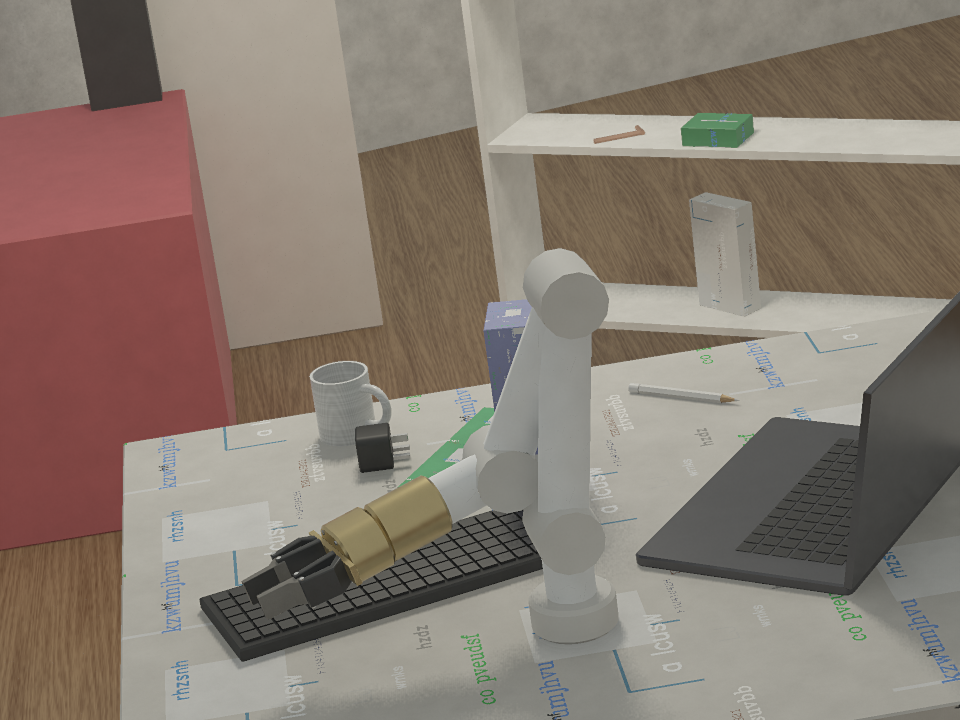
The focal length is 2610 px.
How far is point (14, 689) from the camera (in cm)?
379.6
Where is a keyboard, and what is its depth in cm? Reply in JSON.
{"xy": [387, 593], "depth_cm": 253.0}
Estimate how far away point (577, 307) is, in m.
2.309
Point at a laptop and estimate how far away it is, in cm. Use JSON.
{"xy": [810, 477], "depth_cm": 265.9}
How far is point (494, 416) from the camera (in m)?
2.414
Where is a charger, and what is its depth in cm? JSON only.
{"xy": [378, 447], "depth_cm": 281.9}
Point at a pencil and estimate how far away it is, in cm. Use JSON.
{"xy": [679, 393], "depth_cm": 291.0}
